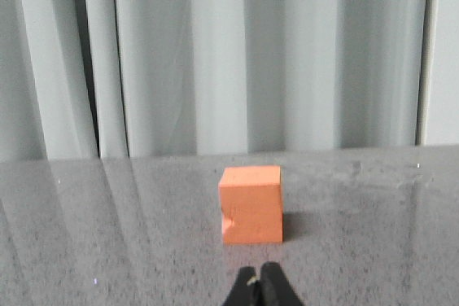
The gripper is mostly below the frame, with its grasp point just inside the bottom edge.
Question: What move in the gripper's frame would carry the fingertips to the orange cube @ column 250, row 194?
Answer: left by 1.2 centimetres, down by 6.9 centimetres, forward by 25.2 centimetres

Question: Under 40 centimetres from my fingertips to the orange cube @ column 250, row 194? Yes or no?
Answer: yes

